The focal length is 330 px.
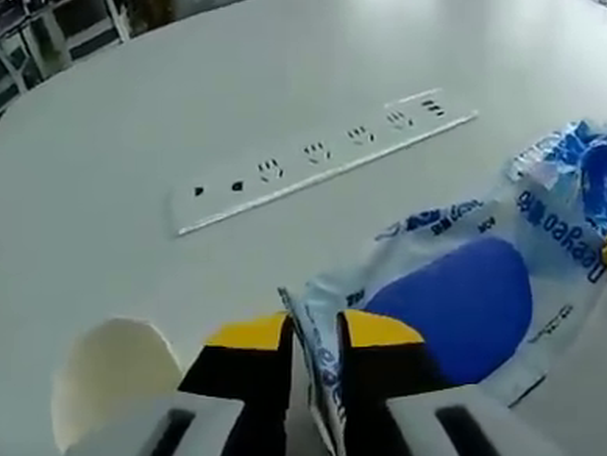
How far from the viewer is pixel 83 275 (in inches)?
8.76

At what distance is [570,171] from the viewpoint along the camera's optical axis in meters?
0.172

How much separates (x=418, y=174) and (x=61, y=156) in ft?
1.351

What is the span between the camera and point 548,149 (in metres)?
0.230

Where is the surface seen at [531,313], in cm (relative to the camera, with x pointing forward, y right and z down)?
(15.5, 13.1, 5.6)

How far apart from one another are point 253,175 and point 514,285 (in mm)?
208

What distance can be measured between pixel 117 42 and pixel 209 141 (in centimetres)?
210.6

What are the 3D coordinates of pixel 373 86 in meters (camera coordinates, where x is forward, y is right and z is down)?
(0.322, 0.075, -0.149)

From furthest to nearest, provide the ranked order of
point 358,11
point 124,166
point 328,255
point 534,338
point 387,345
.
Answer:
point 358,11
point 124,166
point 328,255
point 534,338
point 387,345

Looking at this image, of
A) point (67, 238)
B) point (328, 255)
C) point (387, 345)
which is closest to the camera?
point (387, 345)

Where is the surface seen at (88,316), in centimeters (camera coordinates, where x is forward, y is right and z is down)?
(20.1, -15.8, 7.3)

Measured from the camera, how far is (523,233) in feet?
0.597

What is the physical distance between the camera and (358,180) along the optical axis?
24.6cm

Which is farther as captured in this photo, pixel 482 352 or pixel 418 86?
pixel 418 86

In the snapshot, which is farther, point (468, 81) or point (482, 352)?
point (468, 81)

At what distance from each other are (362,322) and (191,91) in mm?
370

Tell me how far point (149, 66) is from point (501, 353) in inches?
22.76

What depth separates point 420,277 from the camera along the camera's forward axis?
0.183 m

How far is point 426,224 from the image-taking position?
205mm

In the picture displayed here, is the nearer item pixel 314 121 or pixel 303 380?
pixel 303 380

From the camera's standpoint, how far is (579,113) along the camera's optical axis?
257 millimetres

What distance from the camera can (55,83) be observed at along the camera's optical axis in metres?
0.521

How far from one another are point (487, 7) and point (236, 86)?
535mm
